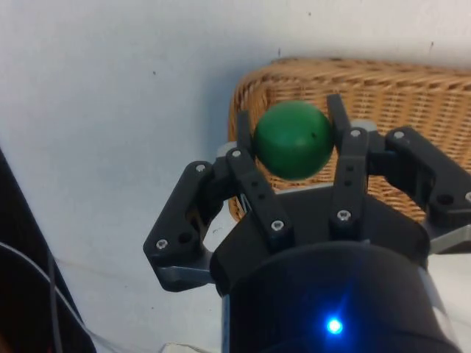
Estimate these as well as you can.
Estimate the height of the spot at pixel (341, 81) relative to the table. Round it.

7 cm

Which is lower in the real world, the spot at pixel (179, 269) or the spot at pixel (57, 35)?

the spot at pixel (57, 35)

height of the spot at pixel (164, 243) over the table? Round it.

27 cm

